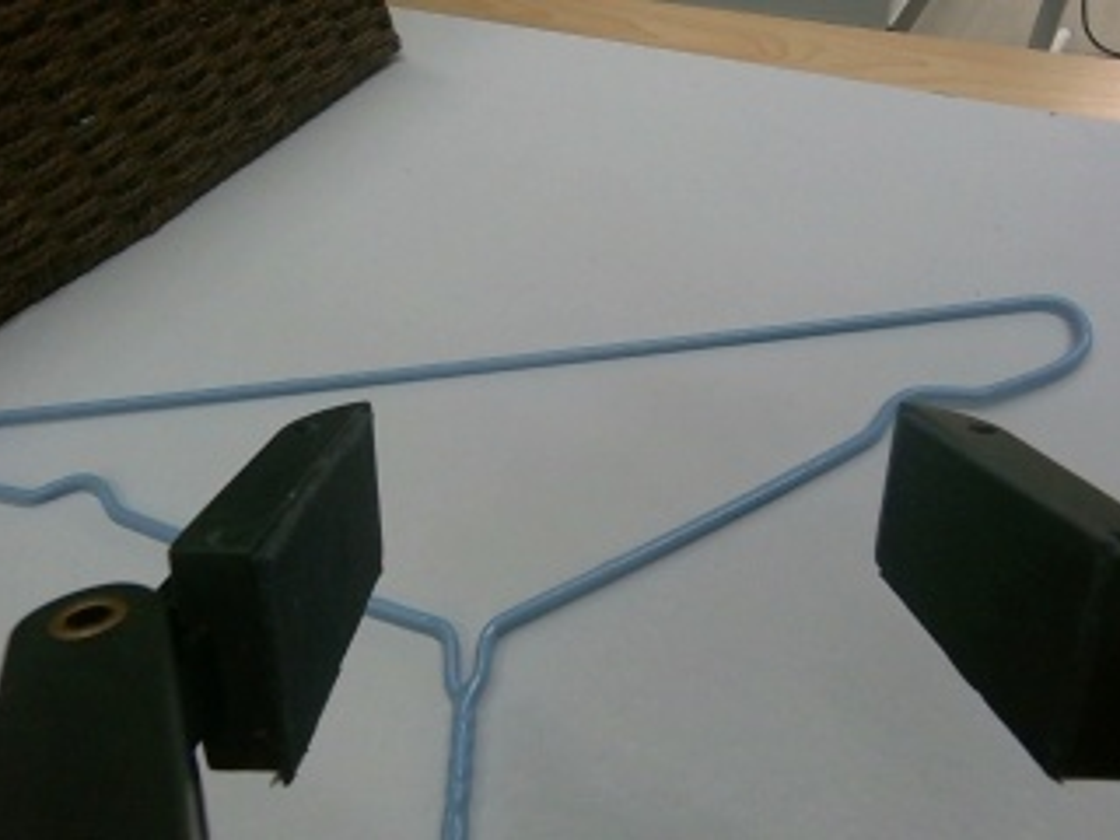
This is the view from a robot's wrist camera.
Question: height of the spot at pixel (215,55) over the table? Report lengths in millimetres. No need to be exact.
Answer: It's 52 mm up.

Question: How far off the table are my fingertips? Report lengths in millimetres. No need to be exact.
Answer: The tips are 99 mm up.

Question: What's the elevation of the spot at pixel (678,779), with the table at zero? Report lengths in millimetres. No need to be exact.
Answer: Its height is 0 mm.

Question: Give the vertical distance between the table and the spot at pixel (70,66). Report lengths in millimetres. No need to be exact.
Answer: It's 75 mm up.

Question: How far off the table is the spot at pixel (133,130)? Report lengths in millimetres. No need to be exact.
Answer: Its height is 42 mm.

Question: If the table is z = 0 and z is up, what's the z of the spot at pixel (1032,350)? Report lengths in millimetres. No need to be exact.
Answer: Its height is 0 mm.

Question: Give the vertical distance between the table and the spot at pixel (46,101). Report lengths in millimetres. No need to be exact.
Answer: Its height is 67 mm.

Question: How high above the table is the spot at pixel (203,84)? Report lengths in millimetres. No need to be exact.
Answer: It's 44 mm up.

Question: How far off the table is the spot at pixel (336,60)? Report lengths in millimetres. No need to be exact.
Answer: It's 20 mm up.

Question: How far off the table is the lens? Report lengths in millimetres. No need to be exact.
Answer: The camera is at 189 mm.

